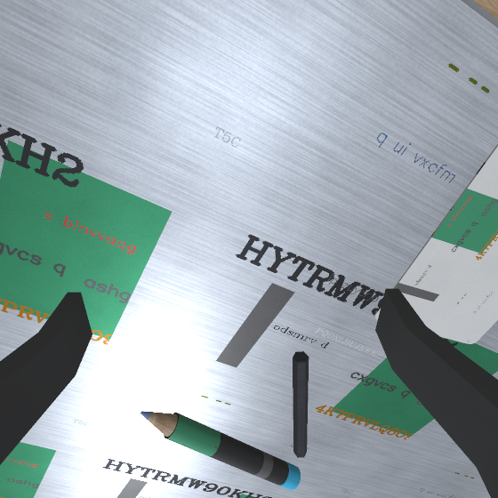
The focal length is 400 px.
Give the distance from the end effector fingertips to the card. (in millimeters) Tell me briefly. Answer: 93 mm in a straight line.
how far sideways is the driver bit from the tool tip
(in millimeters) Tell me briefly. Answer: Roughly 31 mm to the right for the driver bit.
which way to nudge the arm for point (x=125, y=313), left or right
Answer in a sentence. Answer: I'm going with left.
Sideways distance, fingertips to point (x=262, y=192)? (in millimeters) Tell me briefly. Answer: Best guess: 10 mm to the right.
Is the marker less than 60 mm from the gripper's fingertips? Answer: no
